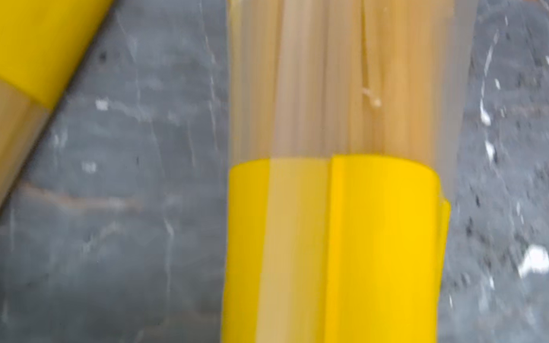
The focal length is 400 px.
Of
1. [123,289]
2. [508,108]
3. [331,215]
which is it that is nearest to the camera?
[331,215]

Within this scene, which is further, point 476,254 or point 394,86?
point 476,254

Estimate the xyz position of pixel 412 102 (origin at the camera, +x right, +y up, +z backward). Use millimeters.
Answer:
(28, 13, -79)

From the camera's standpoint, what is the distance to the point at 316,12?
0.279 ft

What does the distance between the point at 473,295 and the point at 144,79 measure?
112 millimetres

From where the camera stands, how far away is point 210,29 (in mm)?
130

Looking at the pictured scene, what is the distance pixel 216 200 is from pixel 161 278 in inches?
0.94

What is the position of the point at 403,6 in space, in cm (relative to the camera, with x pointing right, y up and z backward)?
(2.8, 3.2, -8.5)

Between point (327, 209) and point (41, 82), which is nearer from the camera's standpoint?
point (327, 209)

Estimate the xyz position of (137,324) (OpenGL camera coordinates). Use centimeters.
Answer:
(-3.3, -3.7, -10.3)

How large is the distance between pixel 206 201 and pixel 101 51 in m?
0.052

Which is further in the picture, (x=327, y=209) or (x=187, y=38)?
(x=187, y=38)

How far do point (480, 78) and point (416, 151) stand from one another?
0.244 feet

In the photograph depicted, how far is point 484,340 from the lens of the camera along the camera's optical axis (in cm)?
10.3

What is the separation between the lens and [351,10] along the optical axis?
84 mm

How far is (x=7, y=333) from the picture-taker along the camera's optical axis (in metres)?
0.102

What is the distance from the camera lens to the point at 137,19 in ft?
0.429

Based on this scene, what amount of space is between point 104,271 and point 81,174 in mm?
26

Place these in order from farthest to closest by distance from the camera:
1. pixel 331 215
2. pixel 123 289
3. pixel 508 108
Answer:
pixel 508 108
pixel 123 289
pixel 331 215

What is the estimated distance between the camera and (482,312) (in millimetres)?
105

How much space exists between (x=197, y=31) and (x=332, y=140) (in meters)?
0.074

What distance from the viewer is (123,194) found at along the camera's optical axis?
4.48 inches

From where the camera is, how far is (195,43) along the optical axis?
0.129 meters
